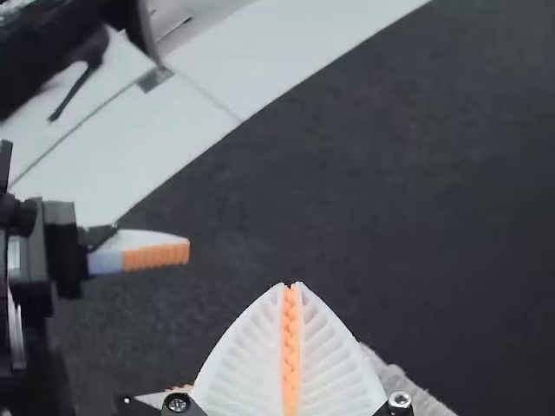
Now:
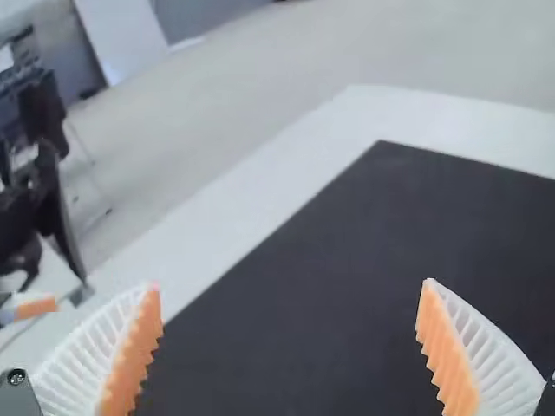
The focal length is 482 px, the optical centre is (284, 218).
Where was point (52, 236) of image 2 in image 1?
[123, 30]
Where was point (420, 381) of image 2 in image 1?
out of view
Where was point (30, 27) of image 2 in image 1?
out of view
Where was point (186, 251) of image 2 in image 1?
[299, 24]
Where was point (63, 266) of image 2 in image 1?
[135, 52]
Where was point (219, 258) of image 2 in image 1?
[346, 31]
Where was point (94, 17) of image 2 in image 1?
out of view
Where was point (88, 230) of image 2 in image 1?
[164, 38]
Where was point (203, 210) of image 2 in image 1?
out of view
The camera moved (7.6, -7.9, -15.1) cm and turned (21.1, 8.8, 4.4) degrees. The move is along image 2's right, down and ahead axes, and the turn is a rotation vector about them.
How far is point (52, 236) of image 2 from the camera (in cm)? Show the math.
Same point in image 1: (123, 30)
Lens distortion: too large to triangulate
Depth ≈ 98.4 cm
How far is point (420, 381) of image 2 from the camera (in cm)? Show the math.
Same point in image 1: out of view, so can't triangulate
Depth ≈ 44.9 cm
